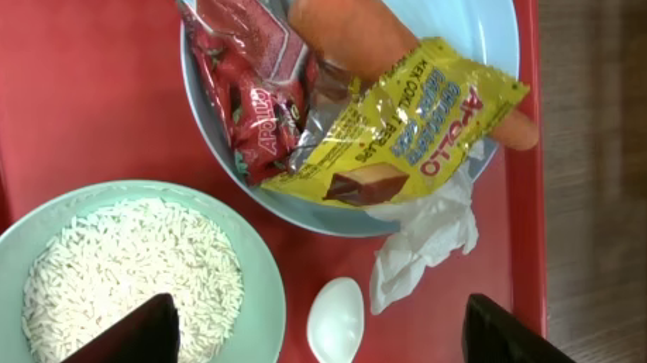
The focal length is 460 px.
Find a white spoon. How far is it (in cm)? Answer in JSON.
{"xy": [339, 307], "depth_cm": 24.5}
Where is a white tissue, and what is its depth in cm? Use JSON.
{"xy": [439, 230], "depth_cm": 21.1}
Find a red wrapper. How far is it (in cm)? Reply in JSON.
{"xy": [250, 51], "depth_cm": 18.8}
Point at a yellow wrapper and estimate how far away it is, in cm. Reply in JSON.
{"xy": [391, 152], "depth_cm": 17.4}
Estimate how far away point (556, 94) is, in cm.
30.5
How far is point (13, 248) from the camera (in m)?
0.171
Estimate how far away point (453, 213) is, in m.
0.211
